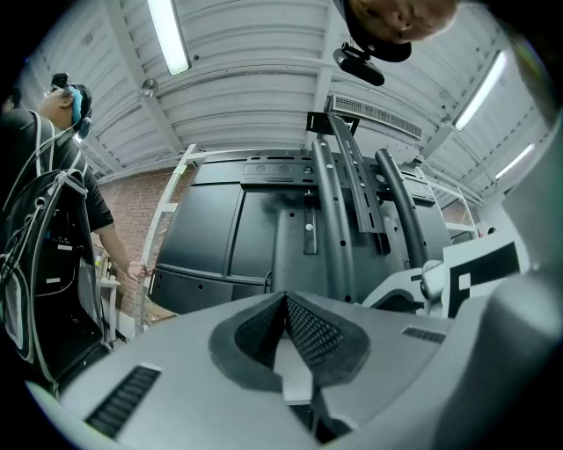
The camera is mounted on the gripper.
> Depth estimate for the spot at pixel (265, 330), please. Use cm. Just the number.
7.6
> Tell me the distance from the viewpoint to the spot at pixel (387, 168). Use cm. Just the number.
31.7
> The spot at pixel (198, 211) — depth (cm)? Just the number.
40.9
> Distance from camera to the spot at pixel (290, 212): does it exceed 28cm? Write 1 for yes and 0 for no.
1
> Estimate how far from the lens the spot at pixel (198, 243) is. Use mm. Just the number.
357
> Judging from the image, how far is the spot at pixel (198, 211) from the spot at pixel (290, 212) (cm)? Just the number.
31.4
